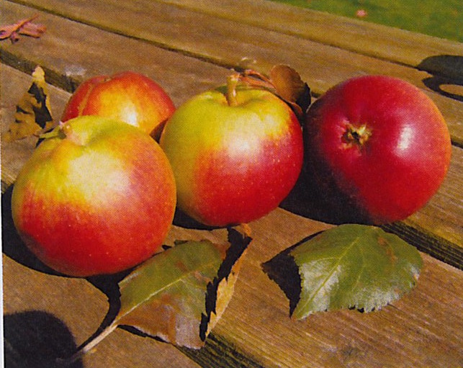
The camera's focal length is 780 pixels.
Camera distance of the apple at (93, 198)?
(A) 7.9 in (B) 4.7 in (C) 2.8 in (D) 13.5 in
(D) 13.5 in
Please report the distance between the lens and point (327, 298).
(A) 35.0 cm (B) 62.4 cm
(A) 35.0 cm
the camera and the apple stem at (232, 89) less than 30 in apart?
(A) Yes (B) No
(A) Yes
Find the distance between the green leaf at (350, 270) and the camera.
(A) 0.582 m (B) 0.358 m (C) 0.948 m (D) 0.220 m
(B) 0.358 m
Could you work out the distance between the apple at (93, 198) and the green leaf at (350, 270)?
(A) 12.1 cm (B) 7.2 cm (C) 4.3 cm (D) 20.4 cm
(A) 12.1 cm
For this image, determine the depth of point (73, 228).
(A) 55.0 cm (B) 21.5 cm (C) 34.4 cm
(C) 34.4 cm
